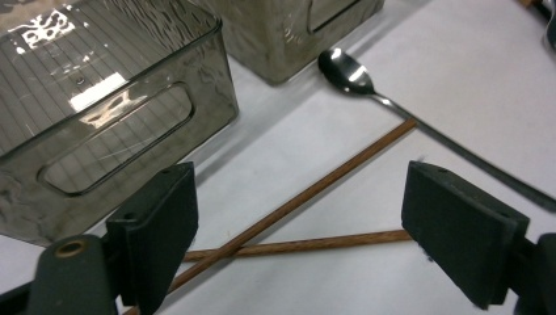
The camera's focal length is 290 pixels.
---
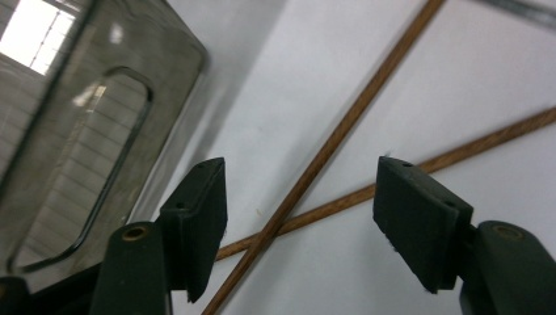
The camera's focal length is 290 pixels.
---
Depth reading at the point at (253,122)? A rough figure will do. 15 cm
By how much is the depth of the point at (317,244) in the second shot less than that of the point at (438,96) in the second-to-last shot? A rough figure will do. 7 cm
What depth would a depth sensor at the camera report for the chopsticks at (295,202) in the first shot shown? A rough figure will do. 18 cm
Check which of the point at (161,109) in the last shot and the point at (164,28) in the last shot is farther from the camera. the point at (161,109) in the last shot
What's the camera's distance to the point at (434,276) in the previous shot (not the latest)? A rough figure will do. 16 cm
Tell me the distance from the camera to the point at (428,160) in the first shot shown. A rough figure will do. 19 cm
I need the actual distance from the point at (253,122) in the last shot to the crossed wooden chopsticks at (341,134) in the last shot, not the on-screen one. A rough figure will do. 5 cm
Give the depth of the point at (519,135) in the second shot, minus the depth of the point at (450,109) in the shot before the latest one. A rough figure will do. -8 cm
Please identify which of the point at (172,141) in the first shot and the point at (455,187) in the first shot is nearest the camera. the point at (455,187) in the first shot
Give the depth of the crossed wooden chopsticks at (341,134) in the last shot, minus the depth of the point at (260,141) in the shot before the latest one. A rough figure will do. -6 cm
